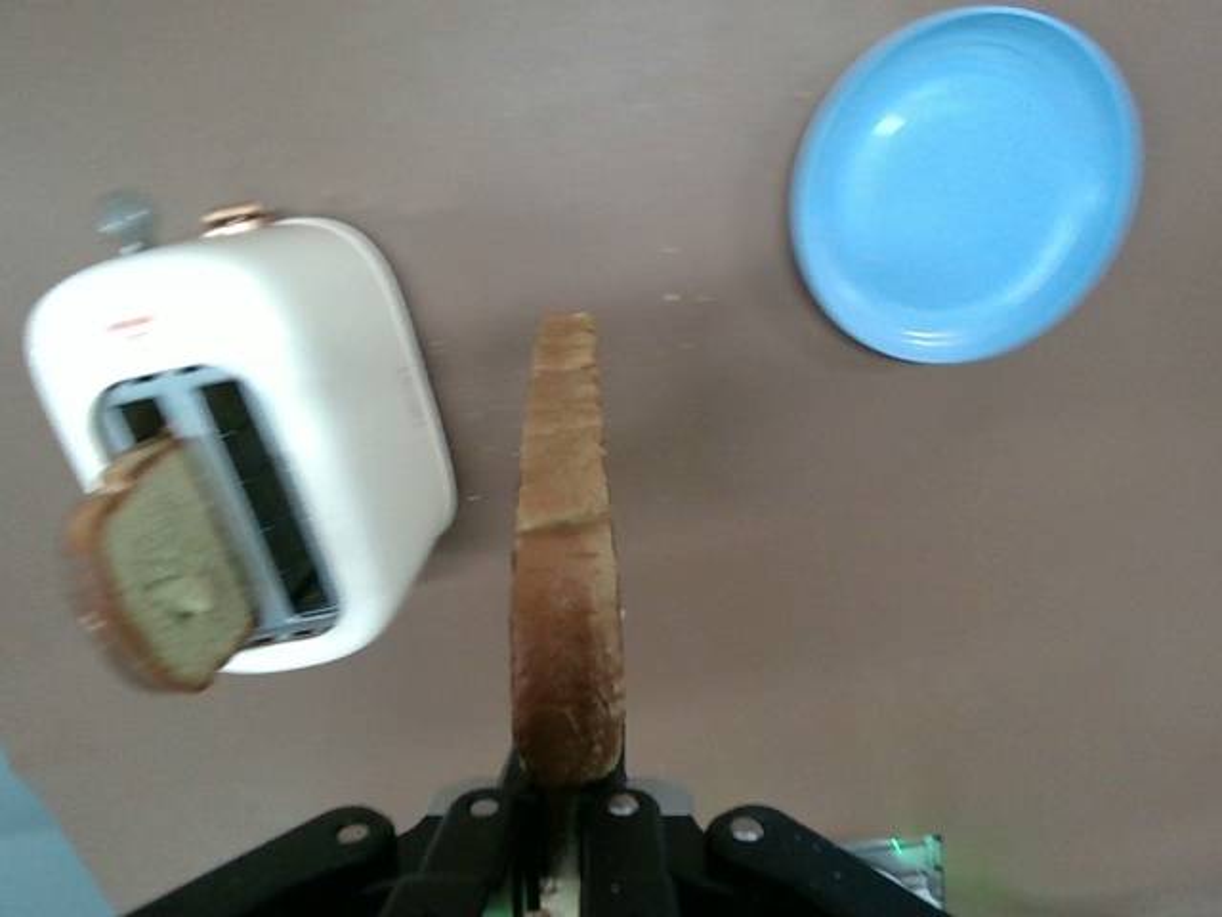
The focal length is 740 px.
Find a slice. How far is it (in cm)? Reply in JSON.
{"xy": [163, 591], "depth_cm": 32.5}
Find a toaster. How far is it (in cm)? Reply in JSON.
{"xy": [256, 339], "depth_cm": 32.9}
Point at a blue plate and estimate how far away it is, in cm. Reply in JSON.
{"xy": [969, 167], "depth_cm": 44.4}
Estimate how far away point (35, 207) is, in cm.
45.9
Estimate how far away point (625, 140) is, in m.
0.446
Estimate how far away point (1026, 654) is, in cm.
58.3
